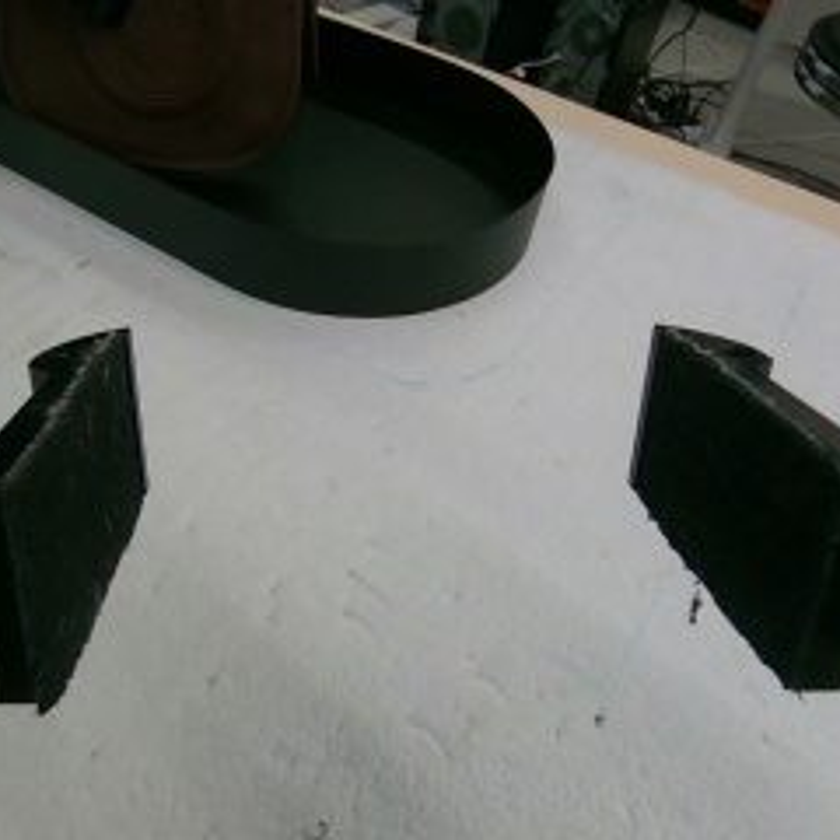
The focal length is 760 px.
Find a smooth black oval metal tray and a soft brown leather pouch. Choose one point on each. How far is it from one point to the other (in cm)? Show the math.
Smooth black oval metal tray: at (372, 222), depth ≈ 29.8 cm
Soft brown leather pouch: at (162, 78), depth ≈ 28.2 cm
Offset in the image plane ≈ 9.3 cm
Depth offset = 29.8 − 28.2 = 1.6 cm
Distance = √(offset in the image plane² + depth offset²) = √(9.3² + 1.6²) = 9.4 cm
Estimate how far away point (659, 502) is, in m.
0.11
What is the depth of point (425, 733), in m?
0.17
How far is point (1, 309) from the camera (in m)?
0.25
